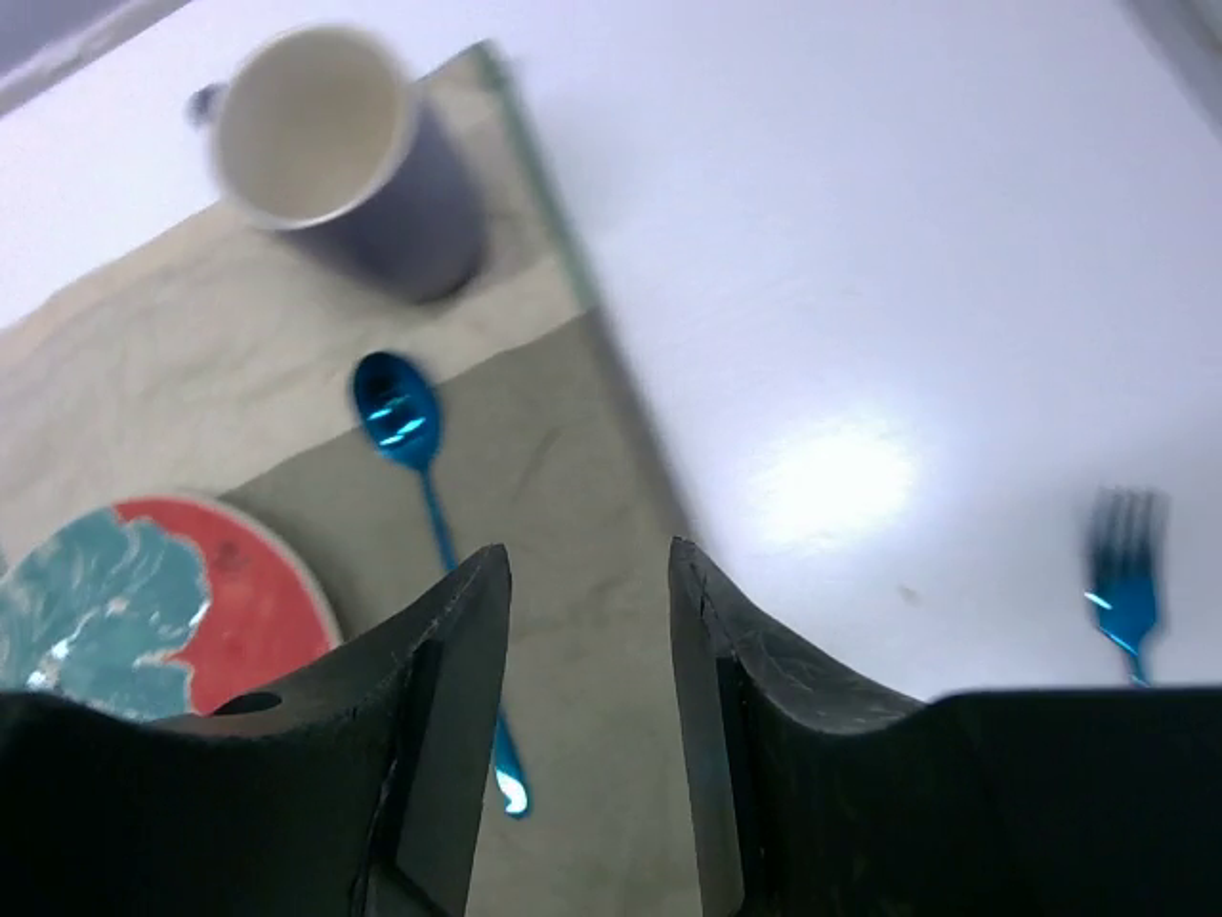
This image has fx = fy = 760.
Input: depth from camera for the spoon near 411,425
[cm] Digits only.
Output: 33
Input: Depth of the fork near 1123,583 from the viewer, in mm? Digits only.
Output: 277
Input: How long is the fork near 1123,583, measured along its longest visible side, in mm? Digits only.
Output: 60
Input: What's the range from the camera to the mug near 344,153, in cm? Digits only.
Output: 28
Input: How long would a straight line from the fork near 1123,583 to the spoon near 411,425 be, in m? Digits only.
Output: 0.29
